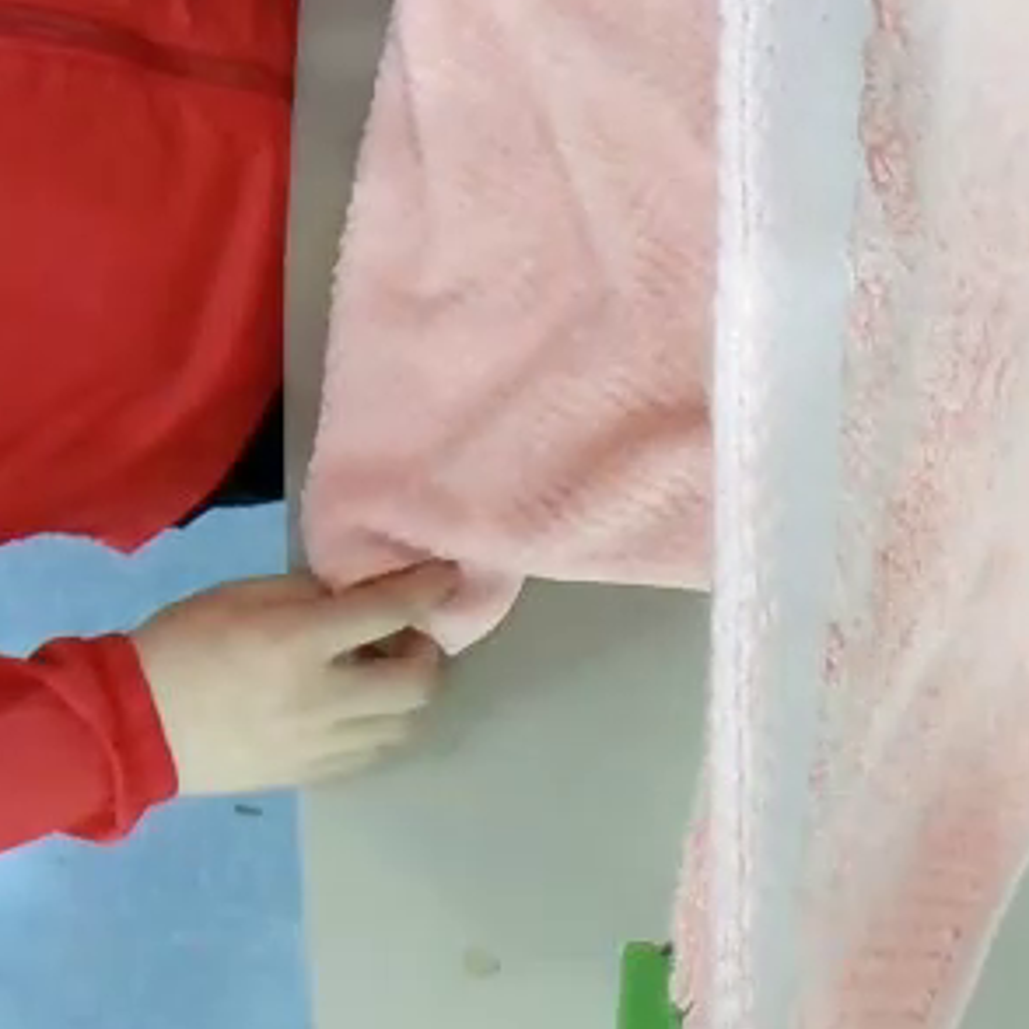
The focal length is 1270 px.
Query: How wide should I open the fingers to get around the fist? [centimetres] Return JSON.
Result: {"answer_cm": 9.0}
